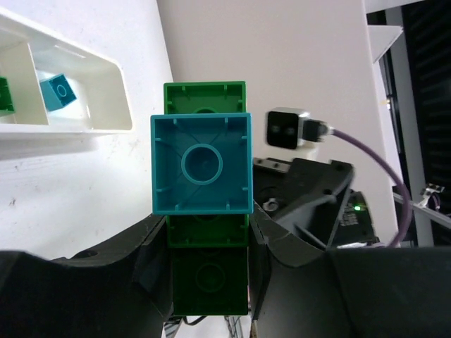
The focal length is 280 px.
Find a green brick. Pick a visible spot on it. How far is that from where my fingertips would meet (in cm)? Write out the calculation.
Where the fingertips would meet: at (216, 203), depth: about 14.9 cm
Green brick: at (210, 276), depth: about 11.3 cm
Forward = object depth - fingertip depth = 11.3 - 14.9 = -3.6 cm
Right of the fingertips: about -0.1 cm
Down from the fingertips: about 2.6 cm
Distance = sqrt(forward^2 + right^2 + down^2) = sqrt((-3.6)^2 + (-0.1)^2 + 2.6^2) = 4.4 cm
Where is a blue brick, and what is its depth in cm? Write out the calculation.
Position in the image: (201, 151)
Edges: (200, 114), (203, 214)
Span in pixels = sqrt((203 - 200)^2 + (214 - 114)^2) = 100 px
Physical span: about 3.3 cm
Depth = focal length * physical span / span in pixels = 280 * 3.3 / 100 = 9.2 cm
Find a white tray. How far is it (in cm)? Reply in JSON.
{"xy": [35, 54], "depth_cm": 28.0}
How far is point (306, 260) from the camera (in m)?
0.069
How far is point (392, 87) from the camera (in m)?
3.462
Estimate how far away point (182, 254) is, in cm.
11.3
